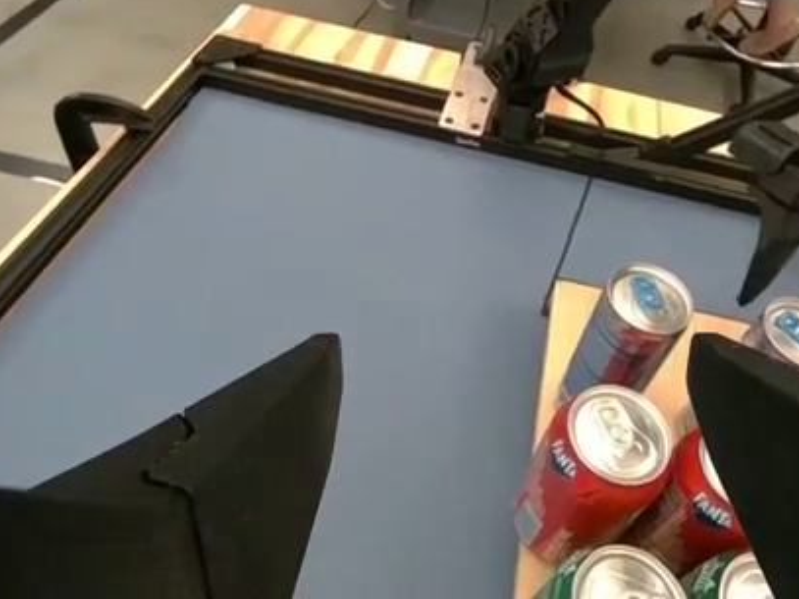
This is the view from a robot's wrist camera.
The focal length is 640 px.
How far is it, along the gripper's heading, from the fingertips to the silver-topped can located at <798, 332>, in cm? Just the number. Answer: 24.0
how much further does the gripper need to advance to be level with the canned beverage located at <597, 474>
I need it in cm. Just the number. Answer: 16.1
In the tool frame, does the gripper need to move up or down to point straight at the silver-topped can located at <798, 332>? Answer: down
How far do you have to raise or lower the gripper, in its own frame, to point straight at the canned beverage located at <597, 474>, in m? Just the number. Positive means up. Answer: -0.154
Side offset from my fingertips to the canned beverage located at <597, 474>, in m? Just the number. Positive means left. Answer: -0.059
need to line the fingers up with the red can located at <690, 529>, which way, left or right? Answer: right
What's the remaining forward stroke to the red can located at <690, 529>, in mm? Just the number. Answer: 161
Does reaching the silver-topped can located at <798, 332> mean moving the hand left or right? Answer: right
